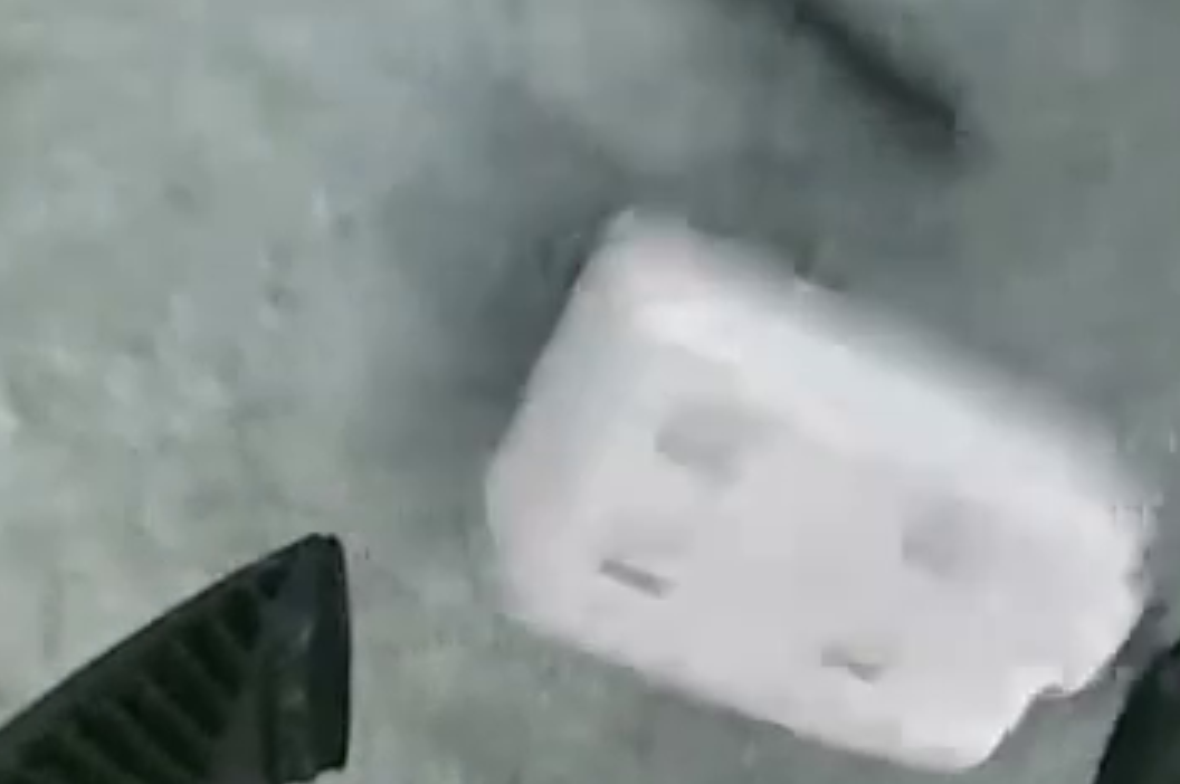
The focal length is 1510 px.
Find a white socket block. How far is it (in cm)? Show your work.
Pixel: (765, 497)
Edges: (531, 386), (1105, 663)
Size in the image = sqrt((1105 - 531)**2 + (663 - 386)**2) = 637 px
Physical size ~ 5.3 cm
Distance from the camera = focal length * physical size / size in the image = 1510 * 5.3 / 637 = 12.6 cm
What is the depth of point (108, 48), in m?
0.125
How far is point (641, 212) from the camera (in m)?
0.132
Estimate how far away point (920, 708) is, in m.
0.127
